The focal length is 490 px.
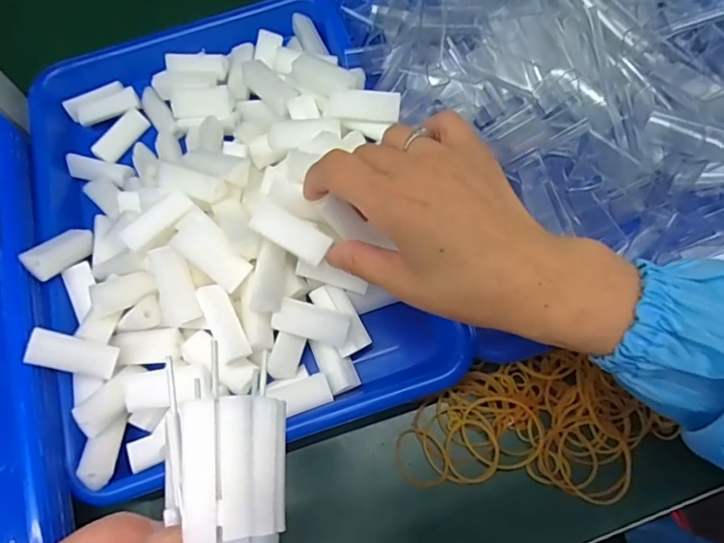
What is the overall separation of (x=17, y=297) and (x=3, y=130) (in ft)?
0.441

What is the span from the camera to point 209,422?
0.542 feet

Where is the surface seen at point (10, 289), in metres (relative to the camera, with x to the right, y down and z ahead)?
(-0.208, 0.011, 0.291)

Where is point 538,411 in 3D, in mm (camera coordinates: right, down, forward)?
(106, 84, 295)

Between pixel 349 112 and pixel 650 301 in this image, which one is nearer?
pixel 650 301

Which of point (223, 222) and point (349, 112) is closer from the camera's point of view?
point (223, 222)

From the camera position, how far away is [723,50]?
0.298 meters

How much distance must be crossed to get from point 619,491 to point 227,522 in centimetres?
22.9

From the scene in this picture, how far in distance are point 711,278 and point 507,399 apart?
125 mm

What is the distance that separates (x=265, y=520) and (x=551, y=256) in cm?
15.8

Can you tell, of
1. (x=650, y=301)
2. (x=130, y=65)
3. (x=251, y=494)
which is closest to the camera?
(x=251, y=494)

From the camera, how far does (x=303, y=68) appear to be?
33.7cm

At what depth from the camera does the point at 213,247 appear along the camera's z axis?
287mm

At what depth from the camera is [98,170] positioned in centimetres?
36.2

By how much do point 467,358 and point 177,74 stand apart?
0.293 meters

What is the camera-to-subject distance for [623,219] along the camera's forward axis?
324 millimetres

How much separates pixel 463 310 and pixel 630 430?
0.495 feet

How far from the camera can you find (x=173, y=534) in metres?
0.152

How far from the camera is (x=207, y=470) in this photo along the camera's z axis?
6.33 inches

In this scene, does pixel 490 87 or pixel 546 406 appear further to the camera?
pixel 490 87

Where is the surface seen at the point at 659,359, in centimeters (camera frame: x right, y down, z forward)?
(12.1, 3.6, 20.0)

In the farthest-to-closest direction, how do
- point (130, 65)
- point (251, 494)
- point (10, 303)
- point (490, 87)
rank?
point (130, 65)
point (490, 87)
point (10, 303)
point (251, 494)

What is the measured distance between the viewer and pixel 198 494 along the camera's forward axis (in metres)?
0.157
